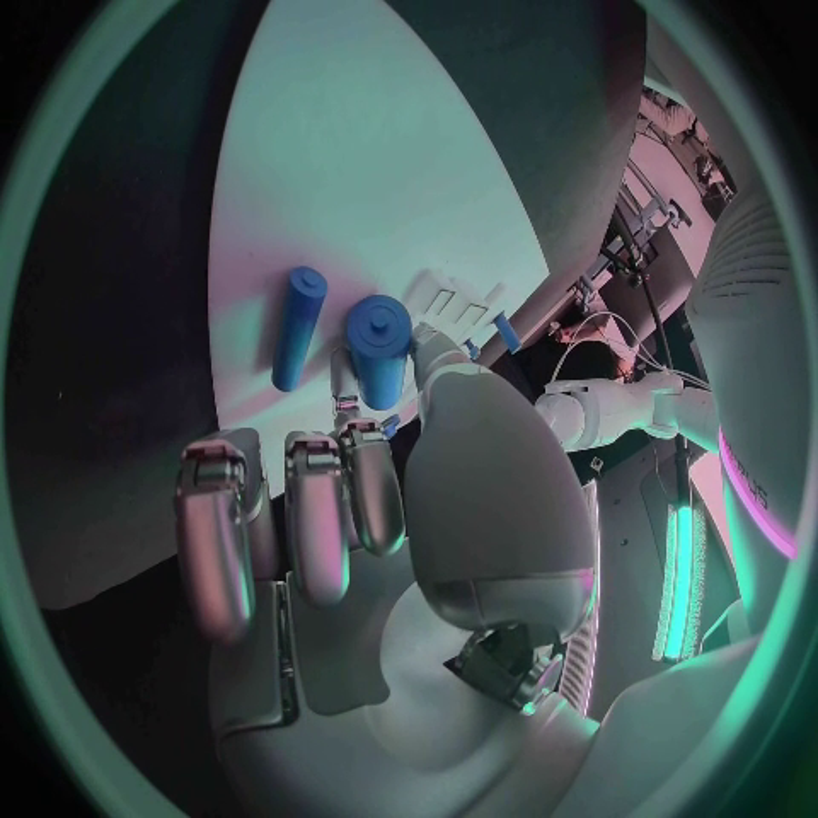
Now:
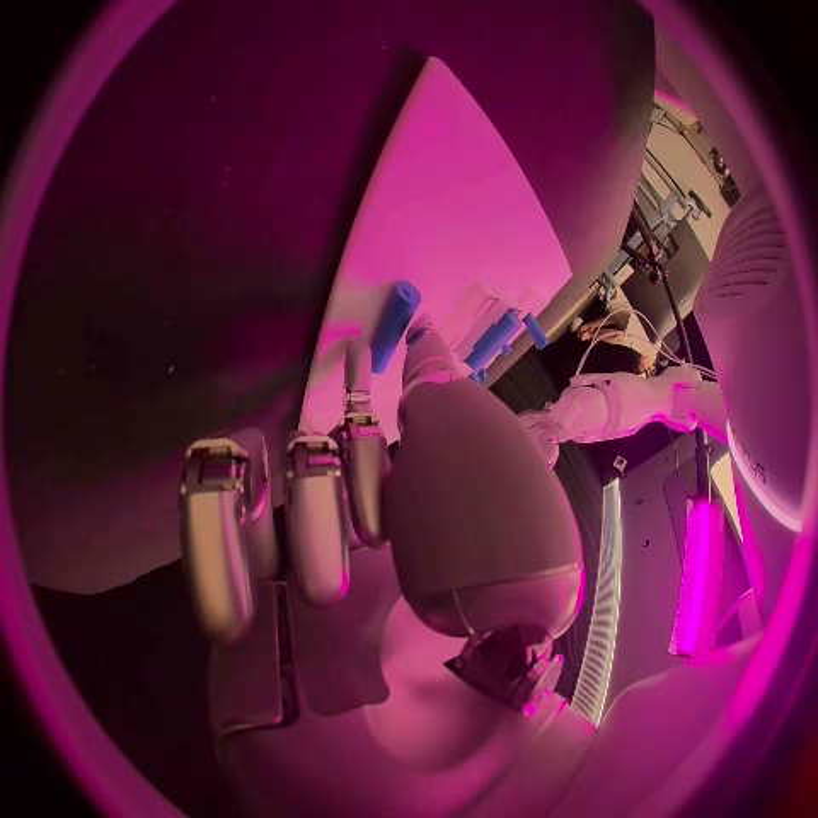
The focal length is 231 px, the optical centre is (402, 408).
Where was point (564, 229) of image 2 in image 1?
[541, 215]
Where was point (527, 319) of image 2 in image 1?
[498, 321]
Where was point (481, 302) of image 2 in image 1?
[433, 295]
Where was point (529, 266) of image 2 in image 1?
[498, 257]
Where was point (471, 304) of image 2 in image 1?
[420, 298]
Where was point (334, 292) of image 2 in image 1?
[209, 288]
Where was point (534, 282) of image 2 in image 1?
[505, 277]
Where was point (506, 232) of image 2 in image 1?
[463, 205]
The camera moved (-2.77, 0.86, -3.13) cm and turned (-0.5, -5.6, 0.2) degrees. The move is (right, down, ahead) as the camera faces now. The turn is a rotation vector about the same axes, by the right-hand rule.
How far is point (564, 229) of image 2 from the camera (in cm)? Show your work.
In image 1: (541, 215)
Lens distortion: too large to triangulate
Depth by eye ≈ 16.3 cm
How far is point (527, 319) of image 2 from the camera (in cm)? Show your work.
In image 1: (498, 321)
Lens distortion: too large to triangulate
Depth by eye ≈ 26.7 cm
